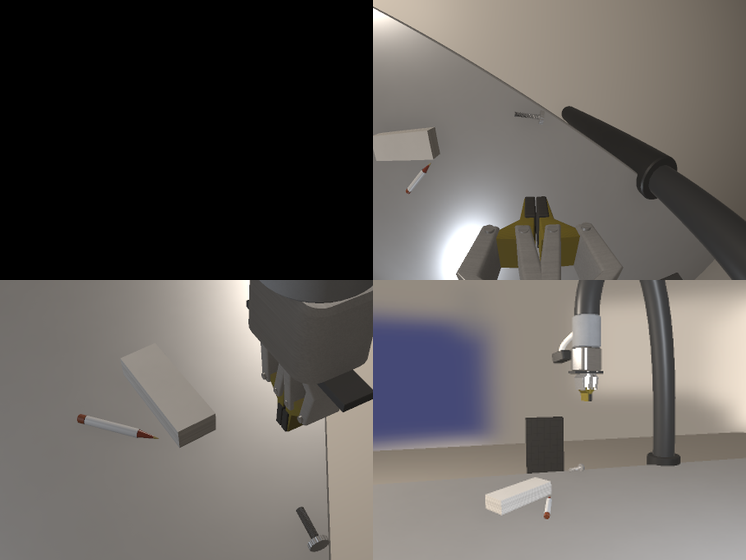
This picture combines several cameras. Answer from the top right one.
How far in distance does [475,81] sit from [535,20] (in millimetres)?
907

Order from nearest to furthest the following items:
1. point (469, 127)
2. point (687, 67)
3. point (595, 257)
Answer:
point (595, 257), point (469, 127), point (687, 67)

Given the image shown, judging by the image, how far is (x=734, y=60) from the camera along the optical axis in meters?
1.246

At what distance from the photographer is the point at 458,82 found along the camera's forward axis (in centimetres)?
24.0

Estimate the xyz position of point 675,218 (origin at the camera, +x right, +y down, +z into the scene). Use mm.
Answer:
(296, 198, 397)

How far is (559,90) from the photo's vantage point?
3.496ft

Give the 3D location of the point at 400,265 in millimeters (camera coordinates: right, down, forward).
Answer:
(-430, 378, 324)

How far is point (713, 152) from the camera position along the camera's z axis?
1448 mm

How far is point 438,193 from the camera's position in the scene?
0.282 meters

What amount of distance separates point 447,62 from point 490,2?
0.950 metres

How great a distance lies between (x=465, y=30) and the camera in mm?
874

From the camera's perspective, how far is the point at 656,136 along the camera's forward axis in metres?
1.261

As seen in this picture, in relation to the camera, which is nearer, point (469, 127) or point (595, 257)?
point (595, 257)

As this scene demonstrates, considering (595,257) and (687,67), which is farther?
(687,67)

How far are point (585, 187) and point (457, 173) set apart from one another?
21.6 centimetres

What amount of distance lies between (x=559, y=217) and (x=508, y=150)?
156 mm

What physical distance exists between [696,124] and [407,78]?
1759 millimetres

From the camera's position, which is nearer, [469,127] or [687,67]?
[469,127]

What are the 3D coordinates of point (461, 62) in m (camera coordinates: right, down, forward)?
(-0.139, -0.112, 0.233)

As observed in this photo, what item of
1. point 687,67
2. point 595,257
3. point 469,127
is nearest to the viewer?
point 595,257

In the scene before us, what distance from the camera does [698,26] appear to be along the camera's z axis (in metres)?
1.096

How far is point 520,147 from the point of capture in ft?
0.927

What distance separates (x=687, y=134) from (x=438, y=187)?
1624 mm
